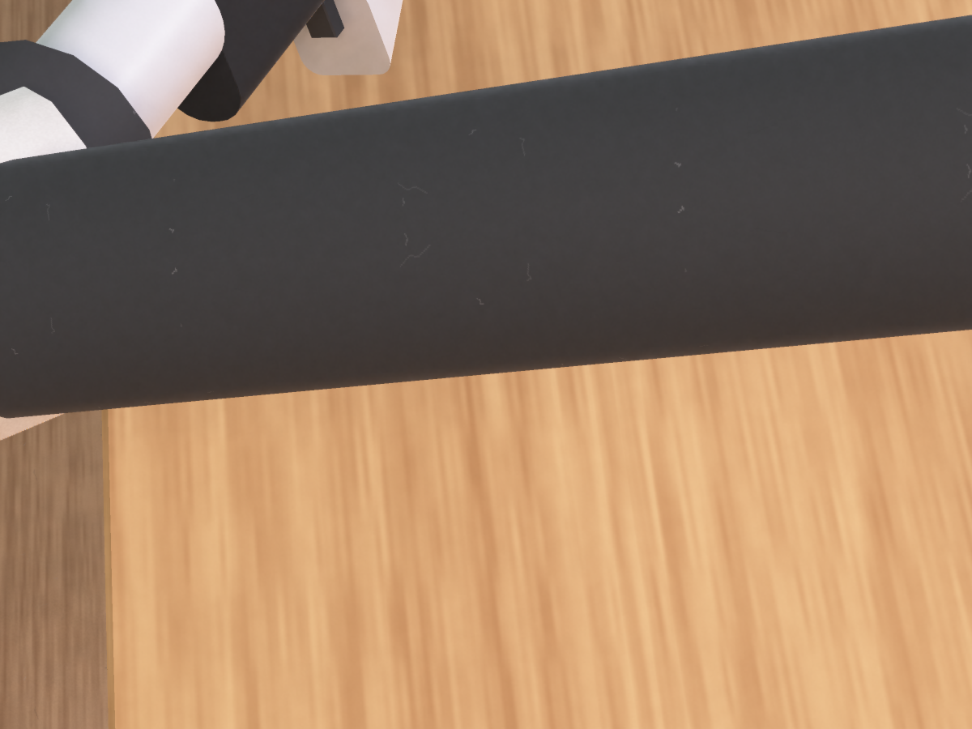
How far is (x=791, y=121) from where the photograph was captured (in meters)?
0.709

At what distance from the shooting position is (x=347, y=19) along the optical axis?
41.25 inches

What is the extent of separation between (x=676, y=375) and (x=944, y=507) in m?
0.093

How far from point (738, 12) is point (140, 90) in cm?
31.0

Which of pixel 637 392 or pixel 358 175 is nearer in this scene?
pixel 358 175

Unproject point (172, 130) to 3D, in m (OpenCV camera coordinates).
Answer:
(-0.102, -0.076, 1.141)

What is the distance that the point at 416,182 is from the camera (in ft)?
2.503

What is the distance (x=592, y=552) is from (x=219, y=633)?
111 mm

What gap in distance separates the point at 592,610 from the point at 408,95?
224 mm

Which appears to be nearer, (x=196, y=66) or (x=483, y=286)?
(x=483, y=286)

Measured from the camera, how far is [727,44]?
117.5 centimetres

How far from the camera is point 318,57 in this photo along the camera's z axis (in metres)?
1.063

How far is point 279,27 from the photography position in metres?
1.005

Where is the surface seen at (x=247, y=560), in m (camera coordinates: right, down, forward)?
(-0.069, 0.057, 1.017)

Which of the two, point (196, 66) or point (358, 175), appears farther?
point (196, 66)

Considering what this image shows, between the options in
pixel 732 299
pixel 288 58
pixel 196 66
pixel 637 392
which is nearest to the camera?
pixel 732 299

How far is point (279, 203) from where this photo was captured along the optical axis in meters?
0.785

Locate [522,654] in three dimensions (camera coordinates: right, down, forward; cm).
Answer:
(1.0, 8.2, 99.6)

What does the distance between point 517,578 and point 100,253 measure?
0.240 metres

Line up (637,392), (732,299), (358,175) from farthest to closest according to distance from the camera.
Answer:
1. (637,392)
2. (358,175)
3. (732,299)

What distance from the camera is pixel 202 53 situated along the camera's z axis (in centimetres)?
96.1

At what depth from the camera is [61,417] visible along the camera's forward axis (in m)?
1.978

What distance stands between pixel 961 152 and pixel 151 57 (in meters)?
0.319
